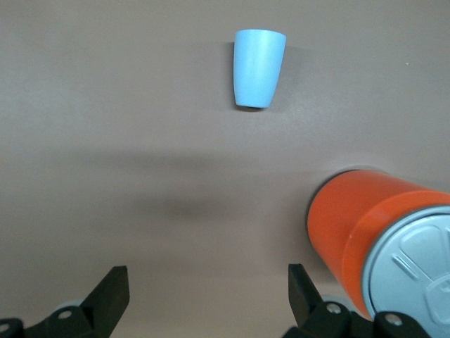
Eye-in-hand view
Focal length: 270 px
How big is the sideways gap from the hand to the cup near [258, 47], and which way?
Right by 0.057 m
Forward distance along the gripper's pointing direction, fingertips to the cup near [258, 47]?
0.239 m
What is the Euclidean distance from the gripper fingertips to the lid near [406, 267]?
0.237 m
